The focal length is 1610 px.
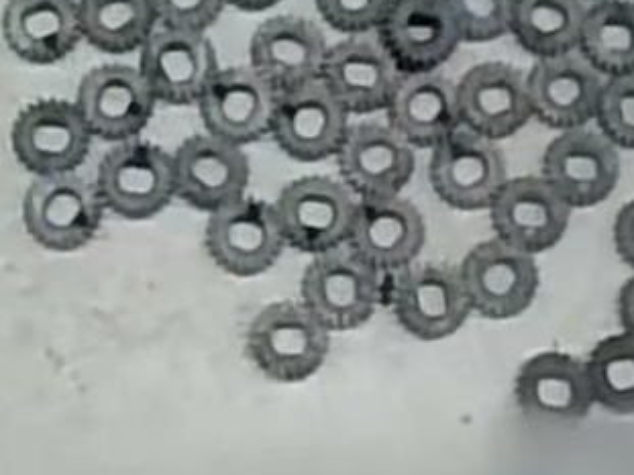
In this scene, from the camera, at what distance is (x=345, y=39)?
0.742ft

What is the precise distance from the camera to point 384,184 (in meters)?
0.23

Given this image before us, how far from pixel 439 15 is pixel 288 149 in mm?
29

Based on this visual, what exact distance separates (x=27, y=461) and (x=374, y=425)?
4.7cm

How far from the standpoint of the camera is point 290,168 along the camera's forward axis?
0.22 meters

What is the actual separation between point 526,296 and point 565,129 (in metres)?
0.03

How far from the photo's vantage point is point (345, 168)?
225 mm

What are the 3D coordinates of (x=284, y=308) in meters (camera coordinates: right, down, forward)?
(-0.004, 0.010, 0.221)

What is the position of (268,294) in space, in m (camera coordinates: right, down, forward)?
(-0.007, 0.008, 0.221)

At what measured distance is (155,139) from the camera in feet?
0.73

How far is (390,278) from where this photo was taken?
22.3 cm

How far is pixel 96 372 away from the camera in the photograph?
0.22 metres

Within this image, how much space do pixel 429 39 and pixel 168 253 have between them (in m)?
0.05

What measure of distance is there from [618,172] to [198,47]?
2.44 inches

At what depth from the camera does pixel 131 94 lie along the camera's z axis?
0.22m

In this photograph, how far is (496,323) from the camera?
0.734 ft

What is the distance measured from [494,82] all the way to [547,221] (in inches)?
0.83

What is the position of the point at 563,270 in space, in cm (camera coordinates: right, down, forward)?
(3.4, 0.5, 22.6)
